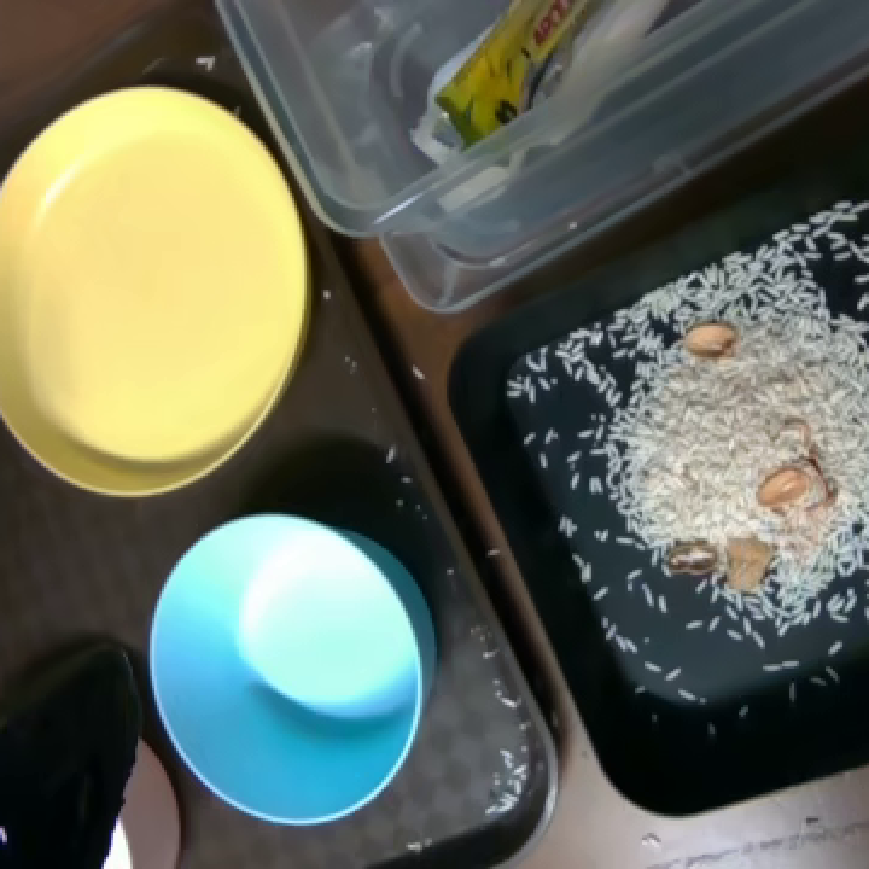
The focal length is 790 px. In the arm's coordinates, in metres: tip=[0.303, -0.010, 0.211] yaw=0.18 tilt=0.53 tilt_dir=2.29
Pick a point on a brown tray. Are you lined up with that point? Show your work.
Brown tray: pixel (30, 563)
Where the gripper would land: (669, 533)
Offset right in the picture ≈ -0.317 m
Offset up in the picture ≈ -0.028 m
Picture right, in the arm's axes = (cos(yaw), sin(yaw)) = (cos(0.18), sin(0.18)) = (0.984, 0.179)
Picture up, in the arm's axes = (-sin(yaw), cos(yaw)) = (-0.179, 0.984)
Move = offset right · picture right + offset up · picture up = -0.317 · (0.984, 0.179) + (-0.028) · (-0.179, 0.984) = (-0.307, -0.084) m
Target = tip + move = (0.303, -0.010) + (-0.307, -0.084) = (-0.004, -0.094) m
Length of the move = √((-0.307)² + (-0.084)²) = 0.318 m
Lined up (within 0.02 m)? 0.318 ≥ 0.02, so no
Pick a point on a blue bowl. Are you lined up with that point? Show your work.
Blue bowl: pixel (293, 631)
Where the gripper would land: (669, 533)
Offset right in the picture ≈ -0.164 m
Offset up in the picture ≈ -0.050 m
Picture right, in the arm's axes = (cos(yaw), sin(yaw)) = (cos(0.18), sin(0.18)) = (0.984, 0.179)
Picture up, in the arm's axes = (-sin(yaw), cos(yaw)) = (-0.179, 0.984)
Move = offset right · picture right + offset up · picture up = -0.164 · (0.984, 0.179) + (-0.050) · (-0.179, 0.984) = (-0.152, -0.079) m
Target = tip + move = (0.303, -0.010) + (-0.152, -0.079) = (0.151, -0.089) m
Length of the move = √((-0.152)² + (-0.079)²) = 0.171 m
Lined up (within 0.02 m)? 0.171 ≥ 0.02, so no
